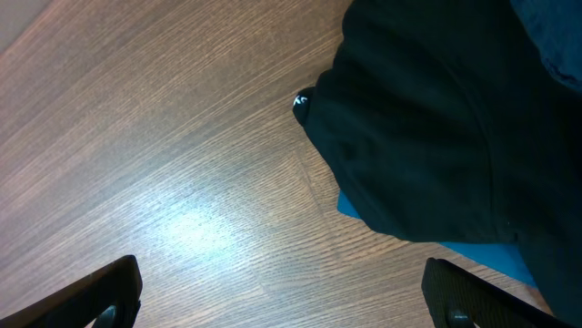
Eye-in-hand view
**Question:** Robot, how far are your fingertips from the black garment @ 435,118?
**Answer:** 14.7 cm

**Question:** Is the cloth @ 497,256 beyond where the jaws end up after a 10 cm advance along their pointing direction? True or false?
**Answer:** false

**Question:** What's the horizontal offset of the cloth @ 497,256 from the tool tip in this view?
**Answer:** right 13.8 cm

